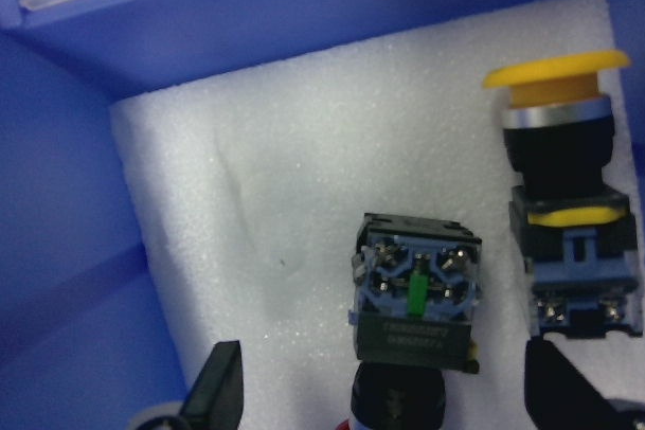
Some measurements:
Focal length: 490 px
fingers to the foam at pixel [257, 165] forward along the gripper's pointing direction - 1.8 centimeters
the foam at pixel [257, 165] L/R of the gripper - left
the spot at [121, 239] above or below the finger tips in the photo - above
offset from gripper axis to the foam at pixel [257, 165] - left by 4.2 centimeters, then up by 6.0 centimeters
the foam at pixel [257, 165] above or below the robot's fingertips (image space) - above
